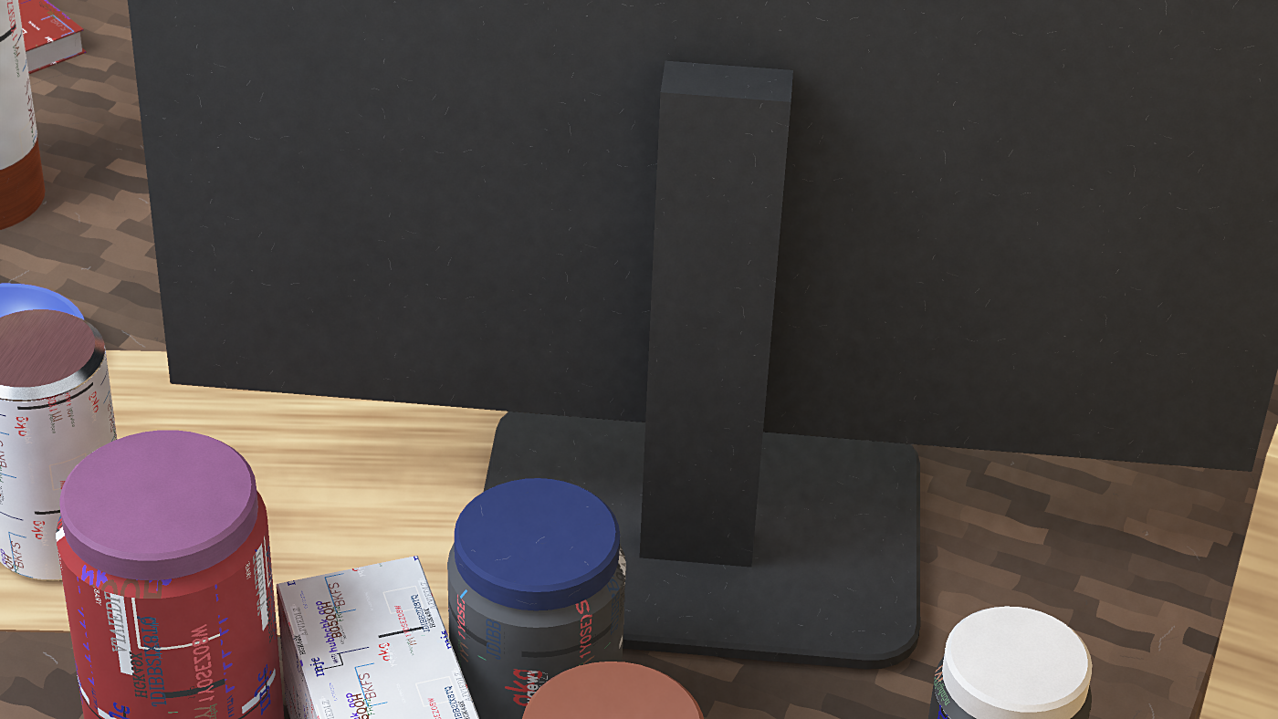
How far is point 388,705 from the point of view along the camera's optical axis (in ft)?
3.43

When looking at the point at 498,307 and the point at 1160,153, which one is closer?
the point at 1160,153

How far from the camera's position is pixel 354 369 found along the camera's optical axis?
1193mm

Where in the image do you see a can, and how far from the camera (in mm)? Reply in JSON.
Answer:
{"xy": [46, 428], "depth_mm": 1141}

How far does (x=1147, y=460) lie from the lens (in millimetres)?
1185

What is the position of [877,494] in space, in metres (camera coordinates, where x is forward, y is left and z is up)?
(1.259, -0.121, -0.069)

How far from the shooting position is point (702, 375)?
114.2 cm

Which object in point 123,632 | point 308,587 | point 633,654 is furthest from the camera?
point 633,654

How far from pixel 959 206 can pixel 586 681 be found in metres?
0.28

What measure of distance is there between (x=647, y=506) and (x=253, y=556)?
0.759ft

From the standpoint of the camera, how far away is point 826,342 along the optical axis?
1.16m

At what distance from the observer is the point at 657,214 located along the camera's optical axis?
1088mm

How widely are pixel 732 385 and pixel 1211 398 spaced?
0.735 feet

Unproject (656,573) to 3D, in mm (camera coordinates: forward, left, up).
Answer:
(1210, -9, -104)

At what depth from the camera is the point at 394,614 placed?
1088 mm

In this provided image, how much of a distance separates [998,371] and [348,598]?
31.8 cm

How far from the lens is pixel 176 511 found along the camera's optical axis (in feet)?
3.36
